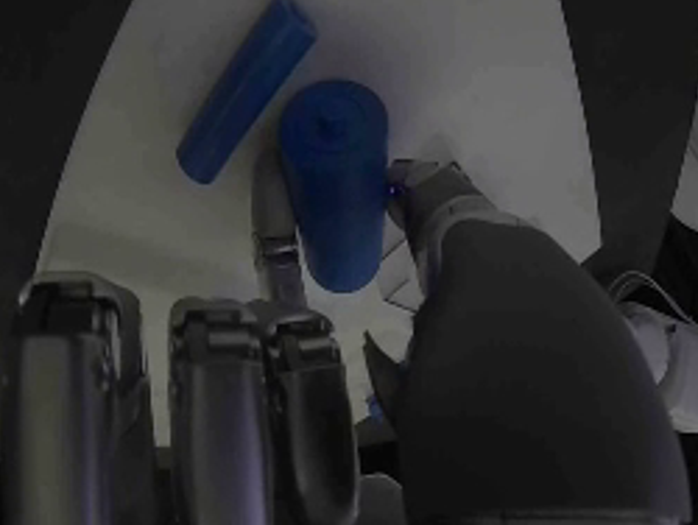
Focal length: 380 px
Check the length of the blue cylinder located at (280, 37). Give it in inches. Roughly 2.0in at its longest.
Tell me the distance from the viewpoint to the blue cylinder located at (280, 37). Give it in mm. The blue cylinder located at (280, 37) sits about 87mm away.
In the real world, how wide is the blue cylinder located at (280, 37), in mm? Best guess: 14mm.
